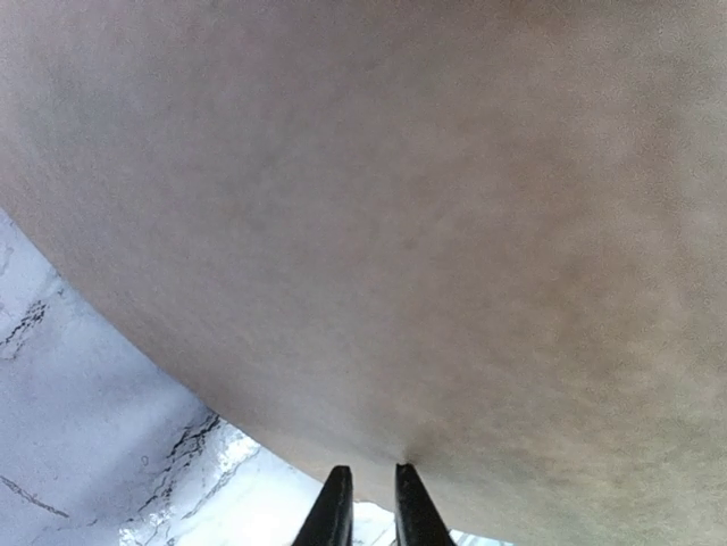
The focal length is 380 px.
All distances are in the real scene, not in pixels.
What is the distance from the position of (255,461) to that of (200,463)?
23 mm

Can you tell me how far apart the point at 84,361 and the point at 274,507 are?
0.321ft

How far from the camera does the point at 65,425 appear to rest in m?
0.100

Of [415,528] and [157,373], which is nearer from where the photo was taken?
[415,528]

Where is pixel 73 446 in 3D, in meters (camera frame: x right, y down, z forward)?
(-0.106, 0.059, 0.100)

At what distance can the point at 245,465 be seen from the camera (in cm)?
14.0

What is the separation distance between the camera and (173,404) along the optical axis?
0.417 feet

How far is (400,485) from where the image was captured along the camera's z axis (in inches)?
3.16

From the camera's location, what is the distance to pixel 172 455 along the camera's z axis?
0.402 feet

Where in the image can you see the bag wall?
(433,228)

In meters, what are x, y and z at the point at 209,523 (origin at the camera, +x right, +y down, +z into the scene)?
(-0.065, 0.098, 0.124)

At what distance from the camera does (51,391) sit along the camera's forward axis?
0.326 feet

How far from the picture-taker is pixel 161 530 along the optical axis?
112mm

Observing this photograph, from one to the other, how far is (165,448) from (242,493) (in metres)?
0.037

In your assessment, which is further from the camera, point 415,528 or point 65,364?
point 65,364

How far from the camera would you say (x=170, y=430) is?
0.124m

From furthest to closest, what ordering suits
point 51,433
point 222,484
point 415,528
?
point 222,484, point 51,433, point 415,528

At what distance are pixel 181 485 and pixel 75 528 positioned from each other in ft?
0.158
